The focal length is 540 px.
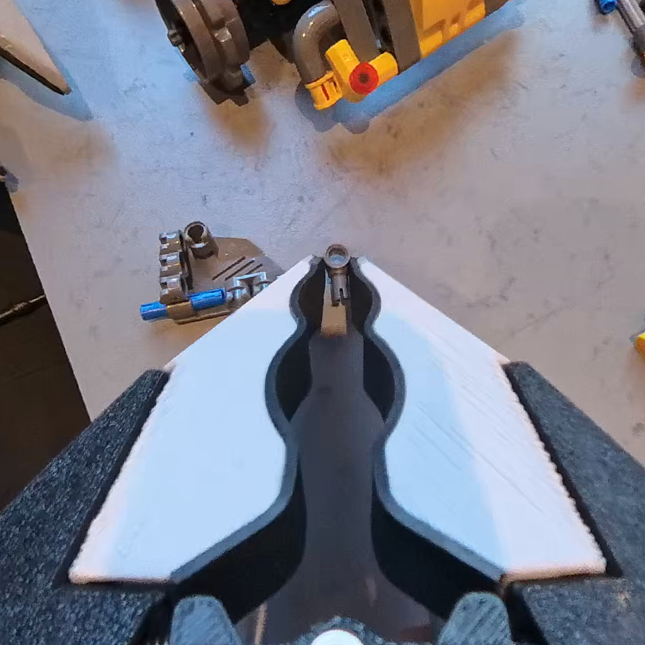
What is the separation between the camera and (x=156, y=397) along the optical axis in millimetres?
90

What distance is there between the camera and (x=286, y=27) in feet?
0.59

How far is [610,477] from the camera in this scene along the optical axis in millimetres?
74

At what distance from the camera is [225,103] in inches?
7.11

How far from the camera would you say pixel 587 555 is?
0.06m

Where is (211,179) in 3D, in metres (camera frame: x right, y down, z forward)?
(-0.035, -0.046, 0.174)

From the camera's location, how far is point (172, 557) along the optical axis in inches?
2.60

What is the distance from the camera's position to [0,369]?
0.841 ft

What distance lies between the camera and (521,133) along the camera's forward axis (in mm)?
168

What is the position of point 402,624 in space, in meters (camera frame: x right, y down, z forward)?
(0.020, 0.076, 0.135)

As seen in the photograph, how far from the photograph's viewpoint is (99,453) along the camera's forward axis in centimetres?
8.0
